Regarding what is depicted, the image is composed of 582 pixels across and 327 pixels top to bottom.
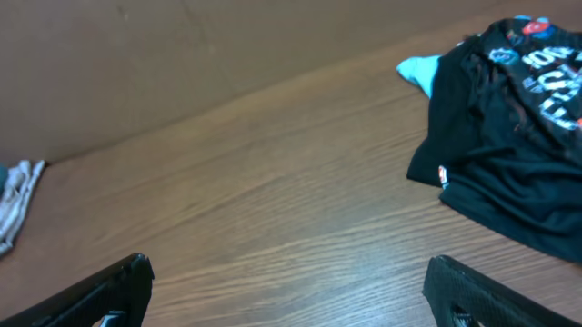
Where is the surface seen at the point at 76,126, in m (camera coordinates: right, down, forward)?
(-0.475, -0.080, 0.656)

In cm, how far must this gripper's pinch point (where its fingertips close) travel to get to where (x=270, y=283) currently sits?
31.5

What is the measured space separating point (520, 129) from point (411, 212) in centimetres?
17.0

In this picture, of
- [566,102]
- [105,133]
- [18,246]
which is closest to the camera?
[566,102]

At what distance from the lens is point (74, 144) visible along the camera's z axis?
69.6cm

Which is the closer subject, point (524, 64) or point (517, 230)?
point (517, 230)

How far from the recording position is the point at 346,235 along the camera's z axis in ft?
1.288

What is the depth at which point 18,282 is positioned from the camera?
1.704 feet

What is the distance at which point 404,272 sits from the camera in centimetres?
34.4

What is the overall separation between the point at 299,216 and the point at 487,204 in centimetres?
24.0

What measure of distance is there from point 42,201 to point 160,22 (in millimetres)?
482

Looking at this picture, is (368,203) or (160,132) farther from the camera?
(160,132)

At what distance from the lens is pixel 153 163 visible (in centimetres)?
61.3

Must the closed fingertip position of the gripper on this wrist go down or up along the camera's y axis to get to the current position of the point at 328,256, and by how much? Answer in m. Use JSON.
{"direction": "down", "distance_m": 0.088}

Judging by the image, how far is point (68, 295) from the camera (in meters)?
0.065

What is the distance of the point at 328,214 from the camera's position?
16.51 inches

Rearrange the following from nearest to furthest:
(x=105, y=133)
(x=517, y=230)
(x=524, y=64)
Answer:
1. (x=517, y=230)
2. (x=524, y=64)
3. (x=105, y=133)

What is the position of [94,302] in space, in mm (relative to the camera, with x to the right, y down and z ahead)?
(-45, 33, 68)

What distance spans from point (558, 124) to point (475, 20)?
34.0 centimetres

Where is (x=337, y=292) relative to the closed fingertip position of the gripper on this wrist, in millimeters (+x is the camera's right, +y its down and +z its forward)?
(60, 122, 257)

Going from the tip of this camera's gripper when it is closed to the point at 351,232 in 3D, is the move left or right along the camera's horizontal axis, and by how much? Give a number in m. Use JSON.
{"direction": "right", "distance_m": 0.084}

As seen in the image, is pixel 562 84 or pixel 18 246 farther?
pixel 18 246

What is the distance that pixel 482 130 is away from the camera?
1.246 ft

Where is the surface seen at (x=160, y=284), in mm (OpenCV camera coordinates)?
(-188, 181, 432)

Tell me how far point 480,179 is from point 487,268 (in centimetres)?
10.8

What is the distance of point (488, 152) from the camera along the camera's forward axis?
0.361 m

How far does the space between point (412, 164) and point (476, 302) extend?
0.369m
